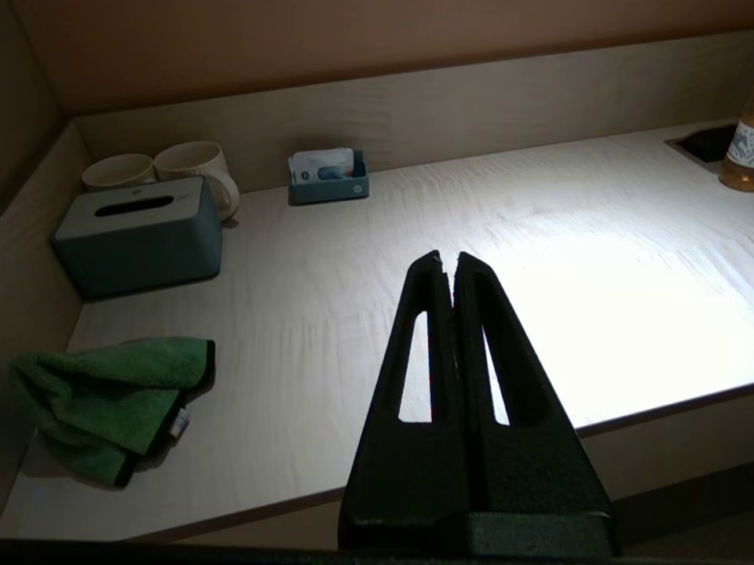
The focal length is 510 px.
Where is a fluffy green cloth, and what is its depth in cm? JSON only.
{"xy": [99, 395], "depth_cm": 42.7}
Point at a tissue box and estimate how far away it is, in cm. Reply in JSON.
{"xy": [137, 238], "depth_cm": 56.4}
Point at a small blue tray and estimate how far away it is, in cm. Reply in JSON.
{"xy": [343, 189], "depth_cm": 74.5}
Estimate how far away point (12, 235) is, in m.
0.49
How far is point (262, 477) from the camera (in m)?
0.42
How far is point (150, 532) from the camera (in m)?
0.39
